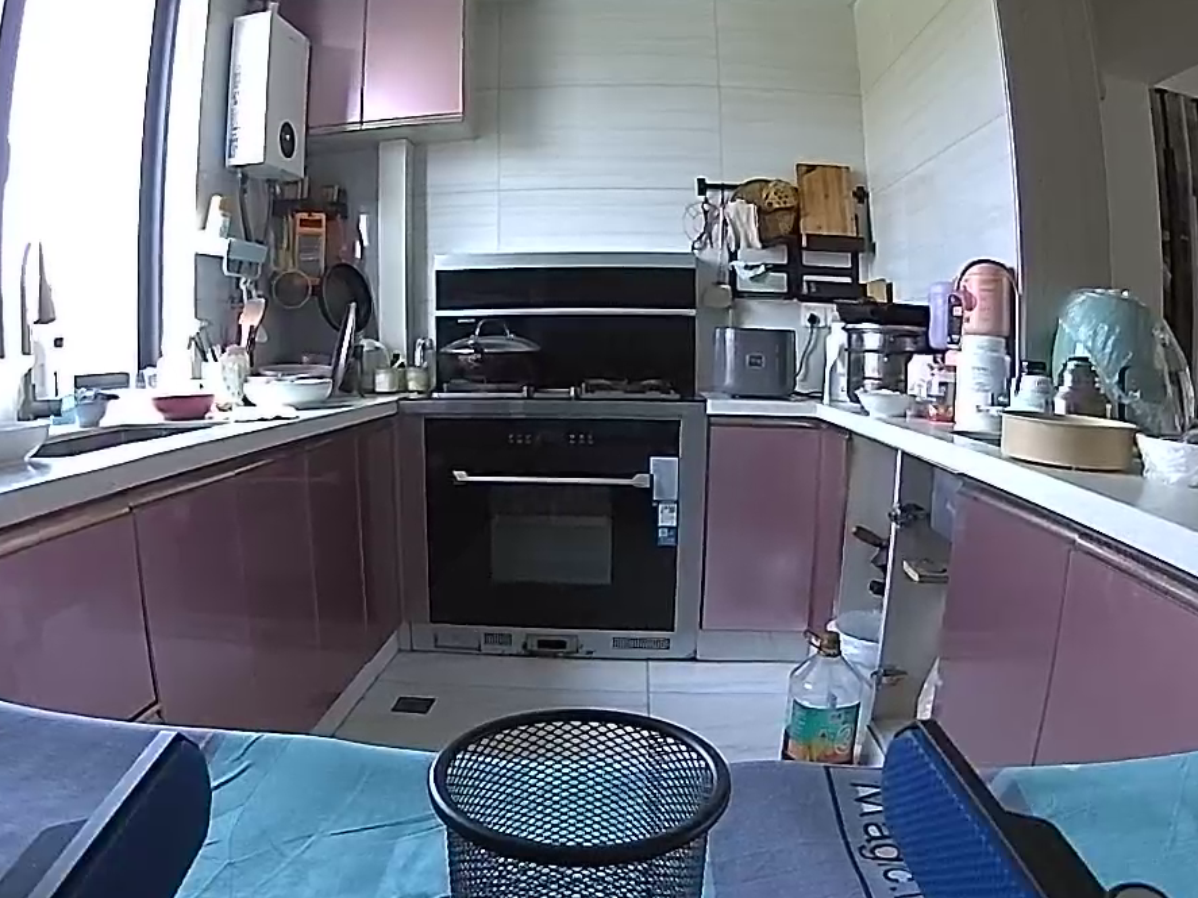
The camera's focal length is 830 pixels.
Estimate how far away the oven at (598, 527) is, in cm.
243.9
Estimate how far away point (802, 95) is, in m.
2.593
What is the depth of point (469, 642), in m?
2.517
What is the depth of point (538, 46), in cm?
266.4
